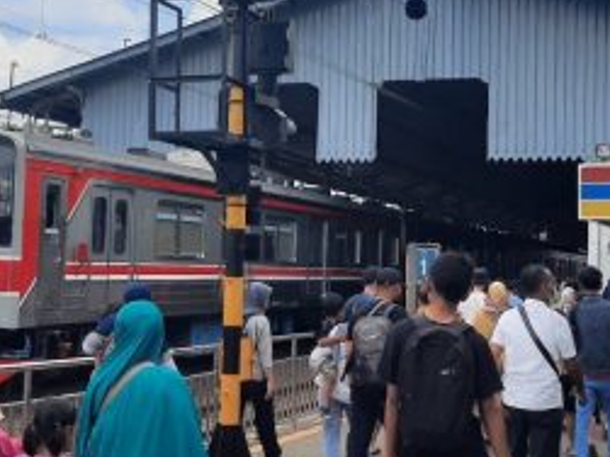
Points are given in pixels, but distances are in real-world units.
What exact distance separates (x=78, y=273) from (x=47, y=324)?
890 mm

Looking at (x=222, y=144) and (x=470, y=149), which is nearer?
(x=222, y=144)

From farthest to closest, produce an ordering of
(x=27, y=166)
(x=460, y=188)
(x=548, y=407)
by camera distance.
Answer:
1. (x=460, y=188)
2. (x=27, y=166)
3. (x=548, y=407)

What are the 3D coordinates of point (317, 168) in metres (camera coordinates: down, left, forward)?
(-1.45, -0.29, 28.83)

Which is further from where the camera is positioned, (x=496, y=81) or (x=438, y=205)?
(x=438, y=205)

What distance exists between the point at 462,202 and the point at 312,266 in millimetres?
12468

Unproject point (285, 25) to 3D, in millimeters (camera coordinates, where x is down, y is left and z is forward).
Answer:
(-1387, 133, 8050)

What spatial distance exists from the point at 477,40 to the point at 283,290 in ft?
18.9

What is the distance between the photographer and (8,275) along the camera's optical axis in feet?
43.7

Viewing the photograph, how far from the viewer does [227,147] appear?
8092mm

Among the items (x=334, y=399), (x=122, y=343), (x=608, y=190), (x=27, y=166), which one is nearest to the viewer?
(x=122, y=343)

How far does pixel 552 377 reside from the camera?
7079 mm

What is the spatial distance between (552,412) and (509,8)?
604 inches

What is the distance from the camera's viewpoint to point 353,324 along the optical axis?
776 cm

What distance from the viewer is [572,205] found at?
119 feet

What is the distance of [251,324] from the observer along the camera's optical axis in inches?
349

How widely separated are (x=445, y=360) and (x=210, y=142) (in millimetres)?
3536

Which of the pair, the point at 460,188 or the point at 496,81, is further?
the point at 460,188

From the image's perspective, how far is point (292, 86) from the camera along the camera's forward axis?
24.0m

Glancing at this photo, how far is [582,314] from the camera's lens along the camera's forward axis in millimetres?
8796

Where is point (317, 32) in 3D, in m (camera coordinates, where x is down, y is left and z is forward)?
(-3.77, -0.23, 22.74)

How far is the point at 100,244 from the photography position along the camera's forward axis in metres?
15.0

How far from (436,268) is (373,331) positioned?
2.25 m
